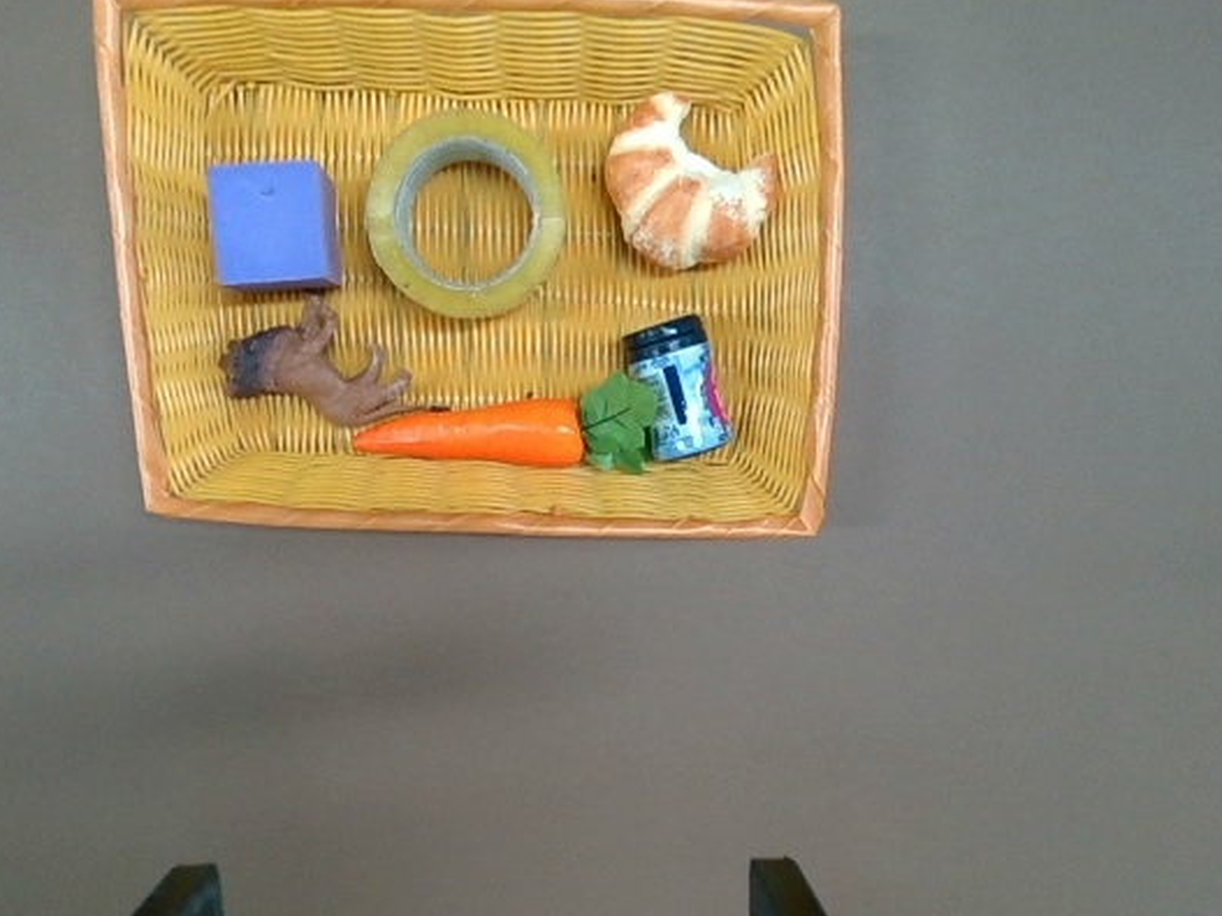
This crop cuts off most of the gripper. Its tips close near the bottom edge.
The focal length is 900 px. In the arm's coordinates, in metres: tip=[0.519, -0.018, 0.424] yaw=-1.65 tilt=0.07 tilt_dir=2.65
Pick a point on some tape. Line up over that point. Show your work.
Tape: at (441, 140)
Spot straight below the gripper: (541, 537)
Error right in the image ~ -0.051 m
Error up in the image ~ 0.221 m
Image right, in the arm's axes = (cos(yaw), sin(yaw)) = (cos(-1.65), sin(-1.65)) = (-0.079, -0.997)
Image up, in the arm's axes = (-sin(yaw), cos(yaw)) = (0.997, -0.079)
Move = error right * image right + error up * image up = -0.051 * (-0.079, -0.997) + 0.221 * (0.997, -0.079) = (0.224, 0.033) m
Goal = tip + move = (0.519, -0.018) + (0.224, 0.033) = (0.743, 0.015) m
Length of the move = sqrt(0.224**2 + 0.033**2) = 0.226 m
Already lined up (within 0.02 m)? 0.226 >= 0.02, so no
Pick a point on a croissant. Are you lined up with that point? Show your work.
Croissant: at (689, 214)
Spot straight below the gripper: (541, 537)
Error right in the image ~ 0.085 m
Error up in the image ~ 0.179 m
Image right, in the arm's axes = (cos(yaw), sin(yaw)) = (cos(-1.65), sin(-1.65)) = (-0.079, -0.997)
Image up, in the arm's axes = (-sin(yaw), cos(yaw)) = (0.997, -0.079)
Move = error right * image right + error up * image up = 0.085 * (-0.079, -0.997) + 0.179 * (0.997, -0.079) = (0.172, -0.099) m
Goal = tip + move = (0.519, -0.018) + (0.172, -0.099) = (0.691, -0.117) m
Length of the move = sqrt(0.172**2 + (-0.099)**2) = 0.198 m
Lined up (within 0.02 m)? 0.198 >= 0.02, so no
